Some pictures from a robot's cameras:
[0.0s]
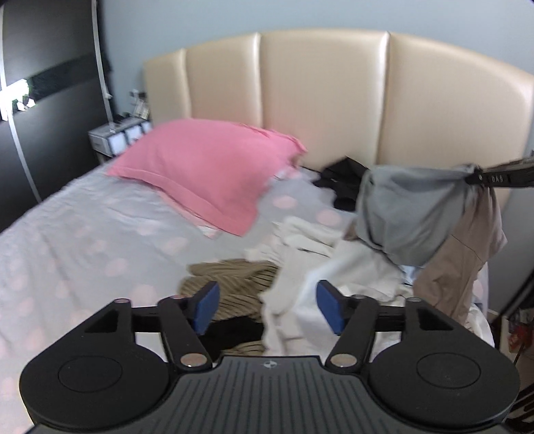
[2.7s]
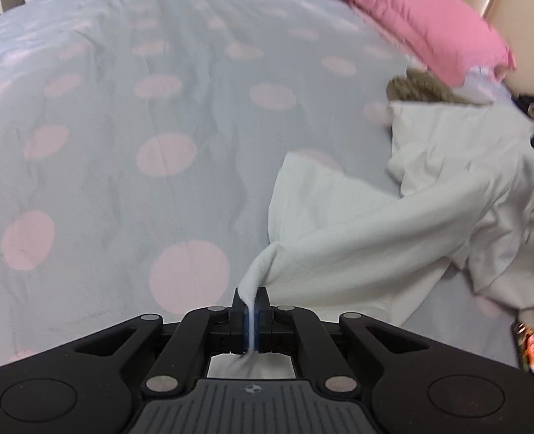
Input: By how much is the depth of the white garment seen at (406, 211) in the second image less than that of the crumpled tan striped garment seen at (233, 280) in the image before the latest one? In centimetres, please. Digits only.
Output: 26.5
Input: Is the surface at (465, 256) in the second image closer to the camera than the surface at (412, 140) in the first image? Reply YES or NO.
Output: YES
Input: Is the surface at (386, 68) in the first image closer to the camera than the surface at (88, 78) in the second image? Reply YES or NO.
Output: NO
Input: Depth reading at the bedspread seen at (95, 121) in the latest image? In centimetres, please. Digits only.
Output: 34.5
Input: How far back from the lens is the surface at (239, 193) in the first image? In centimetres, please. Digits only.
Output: 73.3
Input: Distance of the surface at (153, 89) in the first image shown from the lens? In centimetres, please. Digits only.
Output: 125.8
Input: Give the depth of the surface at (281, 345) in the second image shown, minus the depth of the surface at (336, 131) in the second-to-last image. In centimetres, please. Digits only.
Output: -69.4
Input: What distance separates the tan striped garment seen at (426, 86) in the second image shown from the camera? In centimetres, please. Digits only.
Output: 45.6
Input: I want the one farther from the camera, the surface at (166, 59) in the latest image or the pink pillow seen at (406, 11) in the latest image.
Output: pink pillow seen at (406, 11) in the latest image
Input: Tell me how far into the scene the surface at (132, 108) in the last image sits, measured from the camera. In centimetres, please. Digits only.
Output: 36.7
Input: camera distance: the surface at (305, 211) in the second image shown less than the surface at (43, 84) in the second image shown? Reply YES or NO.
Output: YES
